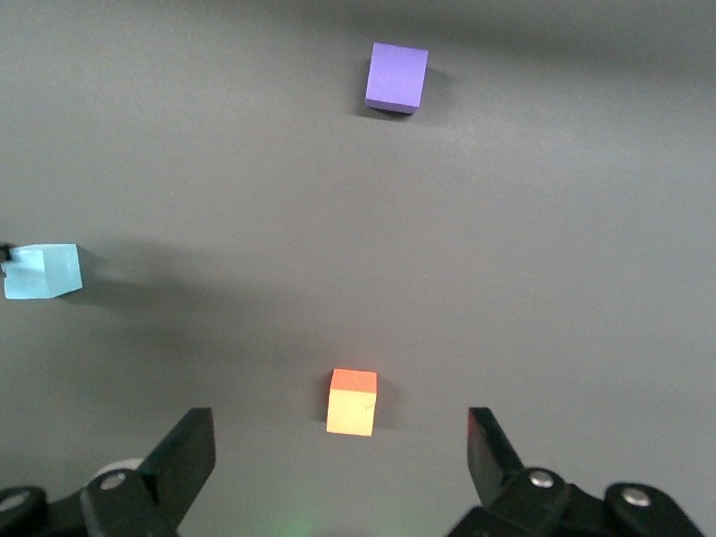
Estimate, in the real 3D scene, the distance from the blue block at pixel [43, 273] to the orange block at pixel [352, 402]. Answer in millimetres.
approx. 420mm

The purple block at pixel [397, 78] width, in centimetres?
approx. 6.1cm

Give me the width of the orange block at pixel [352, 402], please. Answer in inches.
approx. 2.4in

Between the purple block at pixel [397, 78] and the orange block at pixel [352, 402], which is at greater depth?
the orange block

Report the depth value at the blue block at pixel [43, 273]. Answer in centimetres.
approx. 53.4cm

